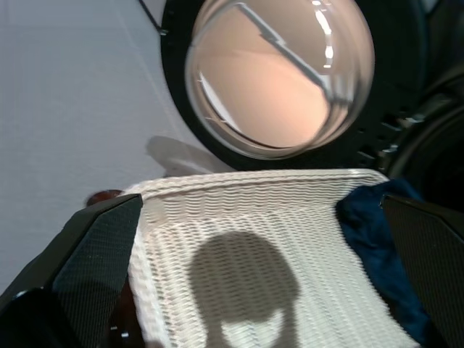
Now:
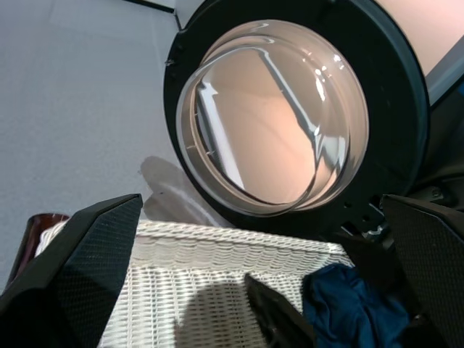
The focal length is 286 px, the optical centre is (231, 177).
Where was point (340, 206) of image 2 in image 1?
[355, 133]
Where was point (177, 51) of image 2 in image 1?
[169, 18]
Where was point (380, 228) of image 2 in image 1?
[394, 145]
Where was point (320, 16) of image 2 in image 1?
out of view
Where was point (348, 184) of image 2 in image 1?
[360, 110]
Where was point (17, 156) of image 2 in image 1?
[28, 163]
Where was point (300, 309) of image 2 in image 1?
[339, 231]
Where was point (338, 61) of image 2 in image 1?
out of view
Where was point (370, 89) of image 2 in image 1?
[370, 11]
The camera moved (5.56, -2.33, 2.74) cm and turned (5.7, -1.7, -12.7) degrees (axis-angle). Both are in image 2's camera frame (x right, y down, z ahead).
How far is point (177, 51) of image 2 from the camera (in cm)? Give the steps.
Same point in image 1: (169, 18)
Lens distortion: small
With the camera's turn undone = (169, 18) rotated by (-5.7, 1.7, 12.7) degrees = (212, 46)
Parallax in x = 212 - 177 = 35 px
Pixels from centre = 212 - 231 = -19 px
Depth = (focal length * move right - pixels from centre * move ahead) / parallax = (286 * 5.56 - (-19) * 2.74) / 35 = (1590.16 - (-52.06)) / 35 = 1642.22 / 35 = 46.9 cm
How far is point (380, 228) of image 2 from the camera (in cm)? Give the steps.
Same point in image 1: (394, 145)
Lens distortion: small
With the camera's turn undone = (394, 145) rotated by (-5.7, 1.7, 12.7) degrees = (405, 211)
Parallax in x = 405 - 380 = 25 px
Pixels from centre = 405 - 231 = 174 px
Depth = (focal length * move right - pixels from centre * move ahead) / parallax = (286 * 5.56 - 174 * 2.74) / 25 = (1590.16 - 476.76) / 25 = 1113.4 / 25 = 44.5 cm
